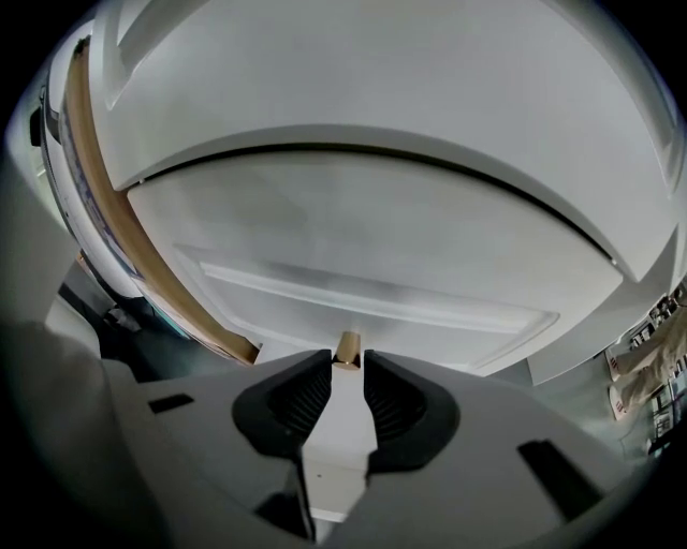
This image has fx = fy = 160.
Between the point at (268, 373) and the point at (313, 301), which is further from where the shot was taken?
point at (313, 301)
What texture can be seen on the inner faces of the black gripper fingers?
The inner faces have a series of parallel ridges.
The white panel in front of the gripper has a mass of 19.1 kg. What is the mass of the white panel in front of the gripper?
19.1 kg
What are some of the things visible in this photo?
White panelled furniture, a knob, gripper jaws, floor
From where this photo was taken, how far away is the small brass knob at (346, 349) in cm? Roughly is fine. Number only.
11
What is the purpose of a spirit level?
A spirit level is used to check whether a surface is horizontal or vertical.
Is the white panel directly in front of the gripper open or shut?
It appears shut
